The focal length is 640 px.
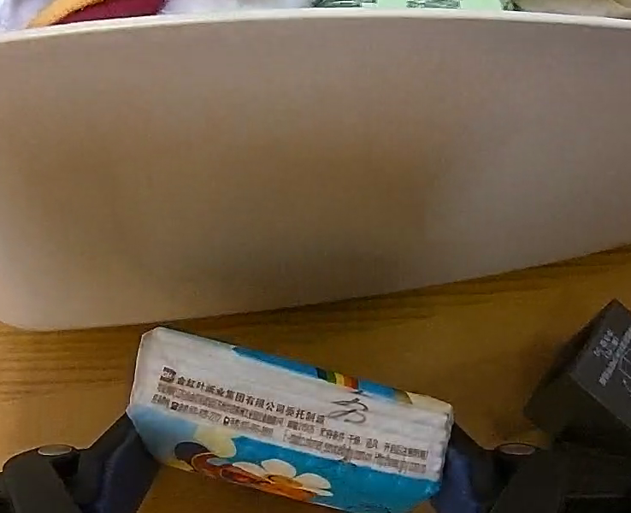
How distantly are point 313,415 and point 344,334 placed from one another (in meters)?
0.081

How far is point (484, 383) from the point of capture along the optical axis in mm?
196

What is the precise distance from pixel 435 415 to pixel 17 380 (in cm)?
12.6

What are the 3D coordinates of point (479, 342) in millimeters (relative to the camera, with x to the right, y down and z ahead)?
(54, 28, 203)

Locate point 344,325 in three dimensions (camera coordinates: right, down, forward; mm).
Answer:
(9, 22, 200)

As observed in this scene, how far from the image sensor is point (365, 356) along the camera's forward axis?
0.196m

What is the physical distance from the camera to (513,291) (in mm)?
215

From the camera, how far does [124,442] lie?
0.114 meters

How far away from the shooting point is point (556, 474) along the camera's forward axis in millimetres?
91

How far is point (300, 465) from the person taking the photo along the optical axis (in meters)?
0.116

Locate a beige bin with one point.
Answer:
(289, 151)

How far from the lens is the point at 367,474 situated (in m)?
0.116

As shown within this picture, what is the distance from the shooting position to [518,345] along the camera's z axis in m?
0.204
